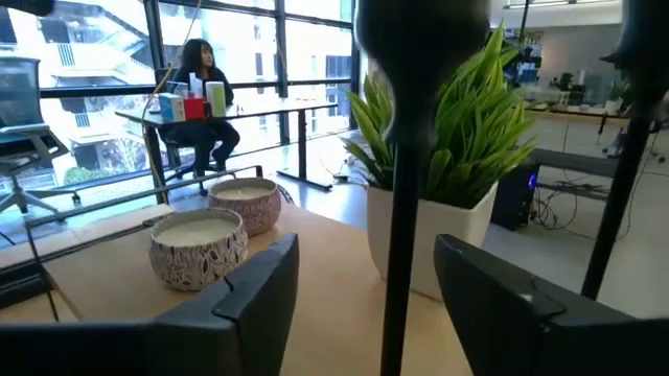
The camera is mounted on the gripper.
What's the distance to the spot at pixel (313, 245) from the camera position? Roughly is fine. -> 28 centimeters
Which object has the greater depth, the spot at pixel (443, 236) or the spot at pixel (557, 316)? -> The spot at pixel (443, 236)
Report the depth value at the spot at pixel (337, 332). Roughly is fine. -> 19 centimeters
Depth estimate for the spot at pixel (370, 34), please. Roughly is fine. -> 7 centimeters
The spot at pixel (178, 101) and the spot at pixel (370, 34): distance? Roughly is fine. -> 227 centimeters
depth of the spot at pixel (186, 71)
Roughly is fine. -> 258 centimeters
